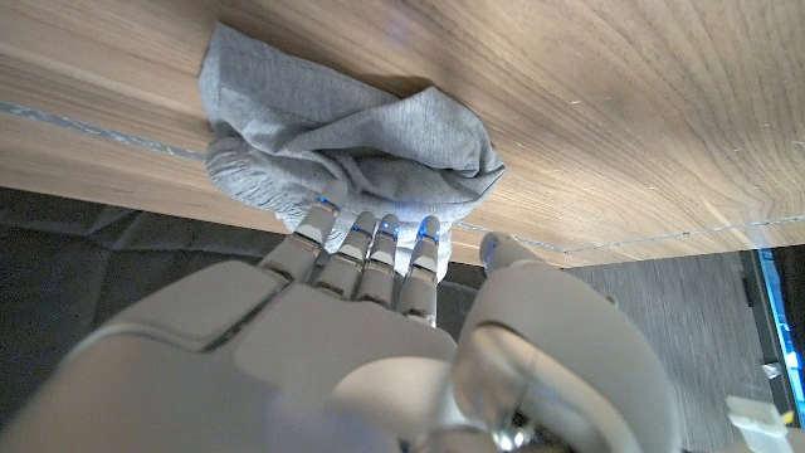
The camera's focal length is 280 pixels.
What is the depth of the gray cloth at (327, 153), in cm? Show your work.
Actual size ≈ 19.5 cm
Edge pixels: (209, 118), (482, 200)
Size in pixels = √((482 − 209)² + (200 − 118)²) = 285 px
Depth = focal length × actual size / size in pixels = 280 × 19.5 / 285 = 19.2 cm
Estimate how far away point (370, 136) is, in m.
0.18
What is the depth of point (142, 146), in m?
0.25
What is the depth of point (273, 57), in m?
0.15
